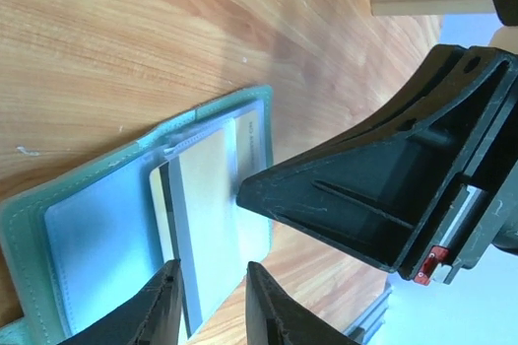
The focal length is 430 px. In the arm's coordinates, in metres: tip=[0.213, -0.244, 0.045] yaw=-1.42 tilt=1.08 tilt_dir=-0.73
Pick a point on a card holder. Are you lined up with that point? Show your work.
Card holder: pixel (77, 229)
Going straight down, the gripper lands at: (146, 249)
Offset right in the picture ≈ -0.032 m
Offset up in the picture ≈ 0.017 m
Picture right, in the arm's axes = (cos(yaw), sin(yaw)) = (cos(-1.42), sin(-1.42)) = (0.150, -0.989)
Picture up, in the arm's axes = (-sin(yaw), cos(yaw)) = (0.989, 0.150)
Move = offset right × picture right + offset up × picture up = -0.032 × (0.150, -0.989) + 0.017 × (0.989, 0.150) = (0.012, 0.034) m
New position = tip + move = (0.213, -0.244) + (0.012, 0.034) = (0.225, -0.210) m
Length of the move = √(0.012² + 0.034²) = 0.036 m
Lined up (within 0.02 m)? 0.036 ≥ 0.02, so no
